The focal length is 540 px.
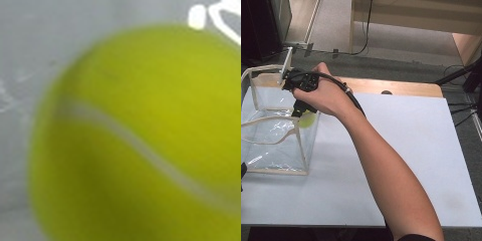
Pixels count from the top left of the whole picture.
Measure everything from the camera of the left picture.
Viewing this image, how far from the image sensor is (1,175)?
0.895 feet

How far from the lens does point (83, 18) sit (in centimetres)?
27.3

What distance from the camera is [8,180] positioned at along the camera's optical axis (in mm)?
273

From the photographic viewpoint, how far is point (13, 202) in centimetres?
27.3

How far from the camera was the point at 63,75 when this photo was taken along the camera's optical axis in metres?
0.268

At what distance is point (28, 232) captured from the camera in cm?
27.3

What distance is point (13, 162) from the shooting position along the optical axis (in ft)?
0.893

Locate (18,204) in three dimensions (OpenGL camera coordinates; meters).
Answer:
(-0.051, -0.043, -0.273)

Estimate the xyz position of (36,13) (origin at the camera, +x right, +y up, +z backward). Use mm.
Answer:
(-42, 53, -274)

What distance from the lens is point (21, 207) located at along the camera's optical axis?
10.74 inches

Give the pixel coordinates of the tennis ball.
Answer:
(162, 172)
